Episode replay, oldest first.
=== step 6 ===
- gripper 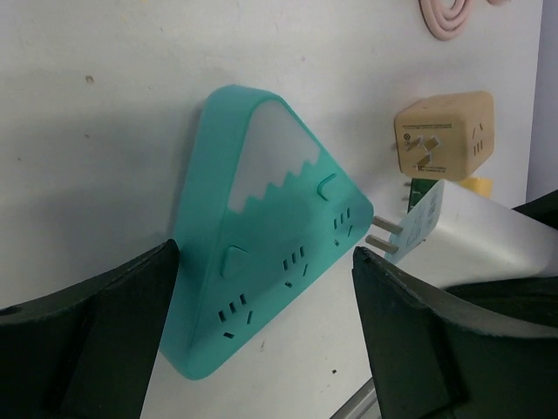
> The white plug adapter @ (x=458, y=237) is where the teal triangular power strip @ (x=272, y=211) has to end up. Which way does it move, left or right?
right
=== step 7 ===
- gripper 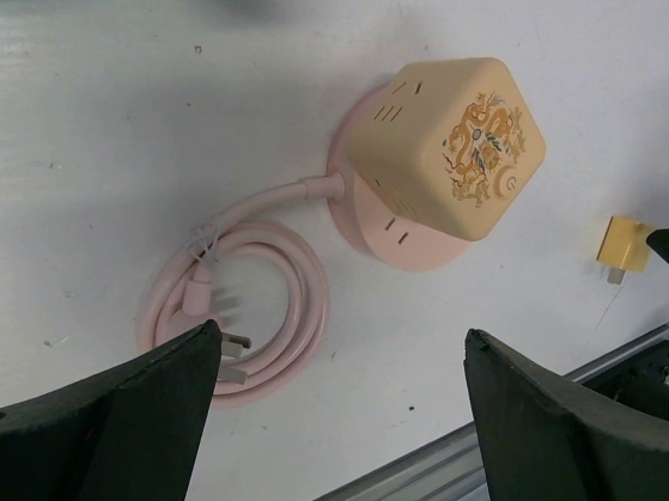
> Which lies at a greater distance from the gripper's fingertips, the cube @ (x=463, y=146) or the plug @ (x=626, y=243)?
the plug
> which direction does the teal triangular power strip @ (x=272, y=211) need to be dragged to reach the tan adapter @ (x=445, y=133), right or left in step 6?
right
